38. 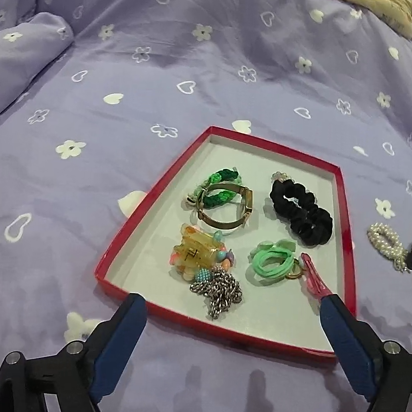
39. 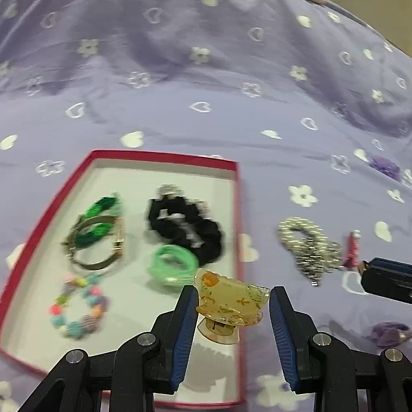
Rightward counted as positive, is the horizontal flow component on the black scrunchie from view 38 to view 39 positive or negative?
negative
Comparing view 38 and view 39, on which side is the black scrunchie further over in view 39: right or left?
left
